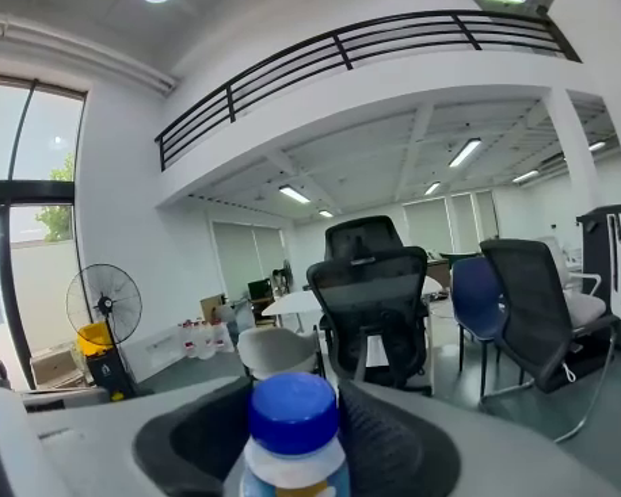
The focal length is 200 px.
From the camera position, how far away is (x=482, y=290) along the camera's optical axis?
124.7 cm

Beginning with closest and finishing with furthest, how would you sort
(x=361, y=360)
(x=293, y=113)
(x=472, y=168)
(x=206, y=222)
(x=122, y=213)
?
(x=361, y=360)
(x=293, y=113)
(x=122, y=213)
(x=206, y=222)
(x=472, y=168)

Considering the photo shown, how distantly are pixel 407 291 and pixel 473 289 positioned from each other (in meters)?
0.86

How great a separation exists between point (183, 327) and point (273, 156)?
106.76 inches

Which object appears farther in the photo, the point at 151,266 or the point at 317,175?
the point at 317,175

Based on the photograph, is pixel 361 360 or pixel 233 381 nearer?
pixel 233 381

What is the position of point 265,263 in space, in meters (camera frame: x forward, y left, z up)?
(5.774, 1.304, -0.415)

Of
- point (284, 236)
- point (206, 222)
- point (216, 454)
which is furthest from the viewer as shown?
point (284, 236)

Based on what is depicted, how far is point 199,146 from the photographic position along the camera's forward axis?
2430 mm

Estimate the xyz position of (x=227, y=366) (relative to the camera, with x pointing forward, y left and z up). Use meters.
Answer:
(2.086, 1.002, -1.407)

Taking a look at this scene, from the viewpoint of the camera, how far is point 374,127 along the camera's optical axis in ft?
8.90

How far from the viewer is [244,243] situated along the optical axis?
5145mm

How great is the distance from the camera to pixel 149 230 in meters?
2.63

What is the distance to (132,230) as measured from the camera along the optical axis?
235.1cm

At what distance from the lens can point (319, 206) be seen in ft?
18.82

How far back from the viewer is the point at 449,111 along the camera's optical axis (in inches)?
93.15

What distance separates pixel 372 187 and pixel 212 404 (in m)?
5.78

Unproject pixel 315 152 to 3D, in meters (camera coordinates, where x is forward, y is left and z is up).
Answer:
(3.172, -0.087, 1.532)

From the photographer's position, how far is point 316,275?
92.8cm

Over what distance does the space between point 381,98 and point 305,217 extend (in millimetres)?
4608

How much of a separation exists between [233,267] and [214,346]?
221.1 cm

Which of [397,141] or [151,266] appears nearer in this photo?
[151,266]

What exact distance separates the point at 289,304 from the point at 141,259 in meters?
2.45
